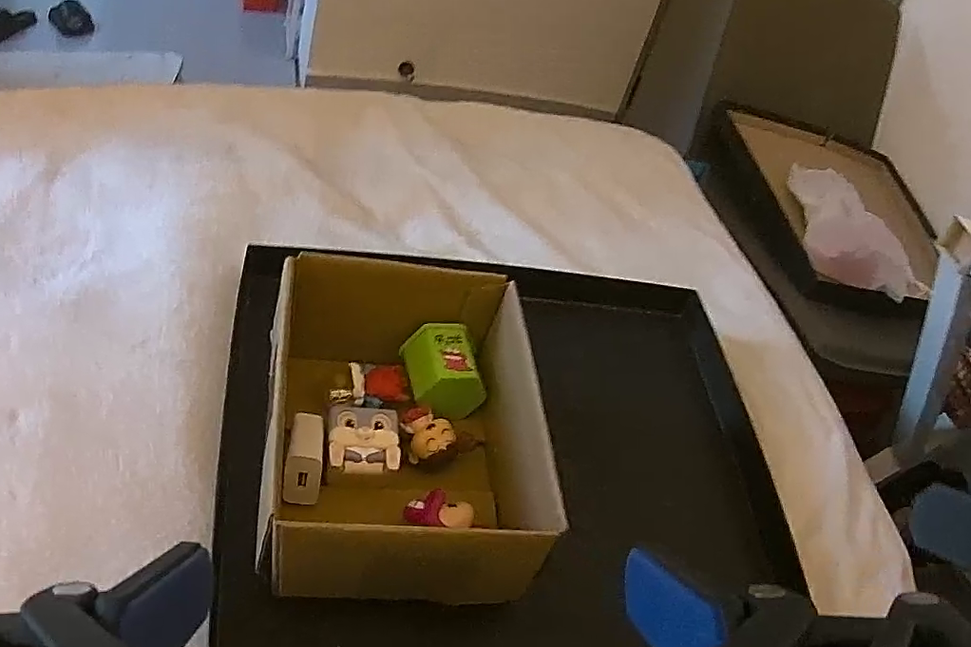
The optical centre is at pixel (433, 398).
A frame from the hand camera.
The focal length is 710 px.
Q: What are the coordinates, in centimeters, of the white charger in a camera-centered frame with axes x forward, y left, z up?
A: (39.8, 6.5, -5.0)
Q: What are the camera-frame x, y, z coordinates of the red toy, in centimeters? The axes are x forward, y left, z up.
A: (46.9, 2.2, 0.2)
